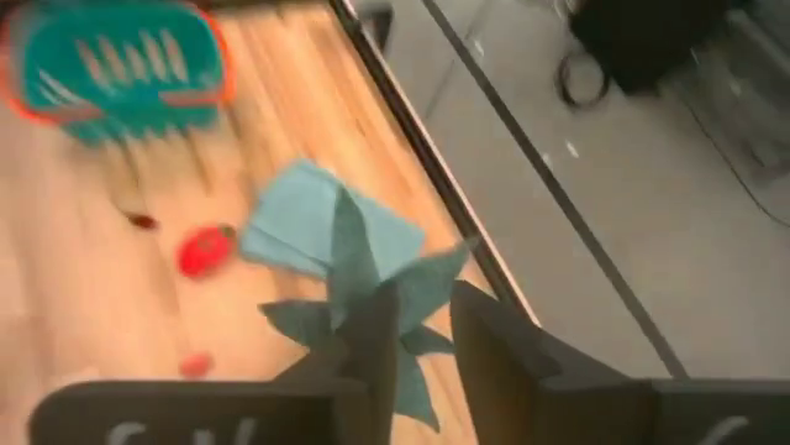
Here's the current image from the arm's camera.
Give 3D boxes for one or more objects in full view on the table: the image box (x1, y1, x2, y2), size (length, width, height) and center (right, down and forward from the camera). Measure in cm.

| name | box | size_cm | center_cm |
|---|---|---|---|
| small red object | [179, 225, 236, 278] | [7.5, 4.6, 3.8] | [-22.3, 3.3, 47.9] |

